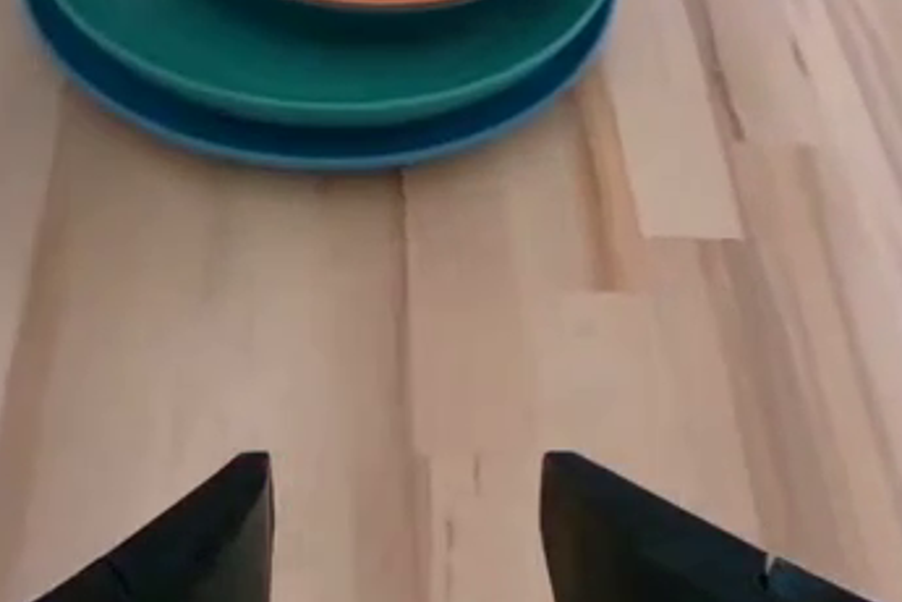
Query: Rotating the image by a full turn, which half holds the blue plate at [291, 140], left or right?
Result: Left
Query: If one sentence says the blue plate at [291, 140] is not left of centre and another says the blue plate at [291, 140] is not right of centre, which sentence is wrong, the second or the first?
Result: The first
